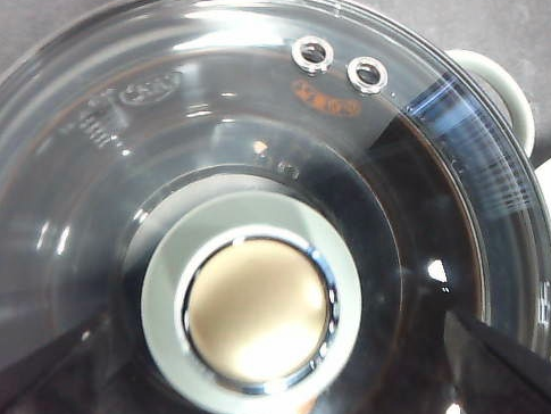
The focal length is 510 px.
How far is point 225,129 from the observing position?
0.886 feet

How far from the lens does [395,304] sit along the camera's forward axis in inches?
11.52

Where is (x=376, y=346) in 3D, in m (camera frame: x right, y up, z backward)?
(0.058, -0.079, -0.294)

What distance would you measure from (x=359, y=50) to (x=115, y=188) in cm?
15.0

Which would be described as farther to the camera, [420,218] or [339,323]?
[420,218]

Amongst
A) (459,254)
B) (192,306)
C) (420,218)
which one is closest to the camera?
(192,306)

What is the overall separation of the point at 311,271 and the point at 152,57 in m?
0.112

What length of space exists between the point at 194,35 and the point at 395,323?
188 millimetres

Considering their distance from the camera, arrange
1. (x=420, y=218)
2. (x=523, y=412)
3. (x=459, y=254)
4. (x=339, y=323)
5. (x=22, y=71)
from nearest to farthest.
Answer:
1. (x=523, y=412)
2. (x=339, y=323)
3. (x=22, y=71)
4. (x=459, y=254)
5. (x=420, y=218)

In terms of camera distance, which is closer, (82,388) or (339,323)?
(82,388)

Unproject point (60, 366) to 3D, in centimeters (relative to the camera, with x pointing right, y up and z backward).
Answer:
(-4.1, -3.0, -10.0)

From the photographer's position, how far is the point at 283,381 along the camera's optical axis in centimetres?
14.1

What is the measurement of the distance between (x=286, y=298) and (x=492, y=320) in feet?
0.414

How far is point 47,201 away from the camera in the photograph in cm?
23.3

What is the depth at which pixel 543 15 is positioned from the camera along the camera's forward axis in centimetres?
38.5

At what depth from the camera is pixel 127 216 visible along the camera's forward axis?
0.955 ft

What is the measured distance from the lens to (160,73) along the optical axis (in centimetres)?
21.1

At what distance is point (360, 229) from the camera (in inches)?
12.02

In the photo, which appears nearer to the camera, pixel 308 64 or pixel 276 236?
pixel 276 236

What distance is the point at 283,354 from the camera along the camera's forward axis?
0.140 m

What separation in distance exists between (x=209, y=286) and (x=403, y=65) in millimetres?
117

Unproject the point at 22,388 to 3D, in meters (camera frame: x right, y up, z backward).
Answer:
(-0.043, -0.031, -0.090)
